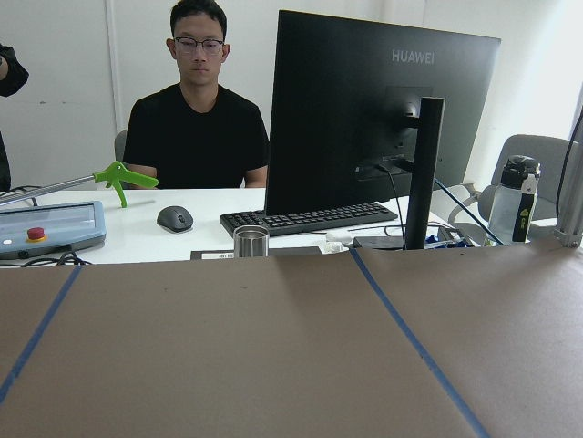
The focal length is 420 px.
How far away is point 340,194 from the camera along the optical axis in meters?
0.759

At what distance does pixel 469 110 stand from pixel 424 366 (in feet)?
2.033

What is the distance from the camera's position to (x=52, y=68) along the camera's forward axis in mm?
2189

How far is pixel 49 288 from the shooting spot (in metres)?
0.527

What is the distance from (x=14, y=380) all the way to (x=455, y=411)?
1.299 ft

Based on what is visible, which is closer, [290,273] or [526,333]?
[526,333]

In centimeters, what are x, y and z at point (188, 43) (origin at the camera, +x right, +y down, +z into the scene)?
(-32.7, -54.4, 131.6)

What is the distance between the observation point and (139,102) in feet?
4.606

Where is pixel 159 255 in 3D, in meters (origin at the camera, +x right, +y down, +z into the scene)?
(-0.270, 0.078, 0.857)

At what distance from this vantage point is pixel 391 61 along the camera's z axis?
70.6cm

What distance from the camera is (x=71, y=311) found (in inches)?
19.03

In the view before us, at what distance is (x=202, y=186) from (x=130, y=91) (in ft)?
3.836

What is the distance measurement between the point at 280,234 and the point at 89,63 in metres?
1.829

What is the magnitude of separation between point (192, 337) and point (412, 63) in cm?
57.8

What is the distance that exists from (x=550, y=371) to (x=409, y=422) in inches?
6.96

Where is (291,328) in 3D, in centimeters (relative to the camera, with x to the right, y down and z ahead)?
(-0.1, 12.4, 47.3)

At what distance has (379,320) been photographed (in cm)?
49.4

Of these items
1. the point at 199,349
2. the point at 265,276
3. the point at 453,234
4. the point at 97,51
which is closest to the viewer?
the point at 199,349

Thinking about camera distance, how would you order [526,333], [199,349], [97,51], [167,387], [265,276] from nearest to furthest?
[167,387], [199,349], [526,333], [265,276], [97,51]

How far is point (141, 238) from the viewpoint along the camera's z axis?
931 millimetres

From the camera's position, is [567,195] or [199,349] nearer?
[199,349]

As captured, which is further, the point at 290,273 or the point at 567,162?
the point at 567,162

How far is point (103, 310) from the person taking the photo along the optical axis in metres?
0.488
